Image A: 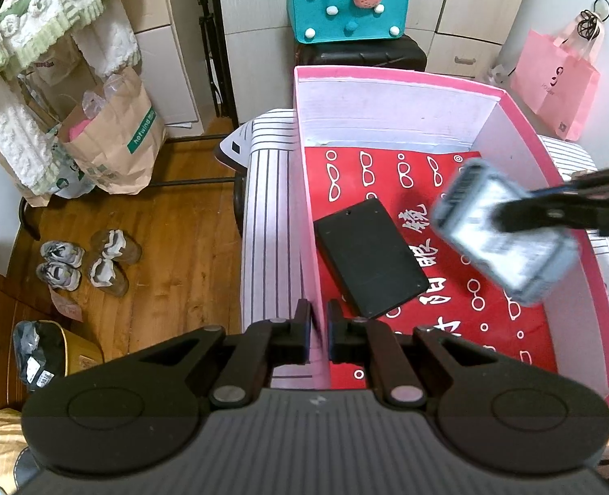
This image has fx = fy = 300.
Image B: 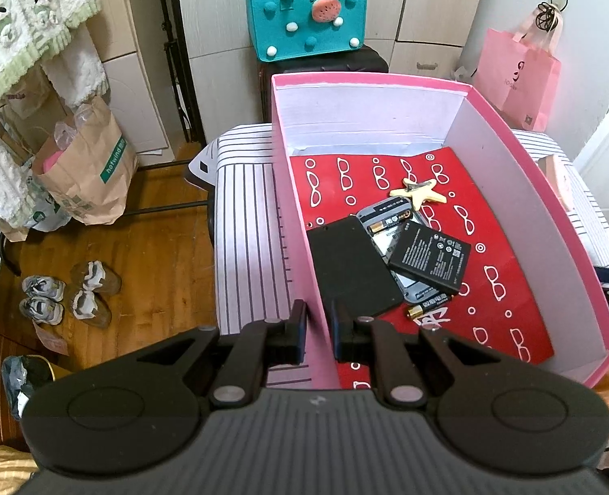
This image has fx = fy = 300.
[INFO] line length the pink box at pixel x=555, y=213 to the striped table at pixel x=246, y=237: 266 mm
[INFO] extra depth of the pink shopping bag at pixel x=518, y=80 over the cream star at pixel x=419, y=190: 398 mm
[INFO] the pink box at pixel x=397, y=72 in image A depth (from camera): 214 mm
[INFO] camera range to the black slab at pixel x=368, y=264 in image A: 231 mm
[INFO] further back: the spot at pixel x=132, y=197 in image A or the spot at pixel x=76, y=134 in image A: the spot at pixel x=132, y=197 in image A
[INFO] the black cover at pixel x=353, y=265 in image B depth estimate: 236 mm
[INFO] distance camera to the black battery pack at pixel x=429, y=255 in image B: 235 mm
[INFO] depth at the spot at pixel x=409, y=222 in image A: 257 mm
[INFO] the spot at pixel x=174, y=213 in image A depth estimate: 1035 mm
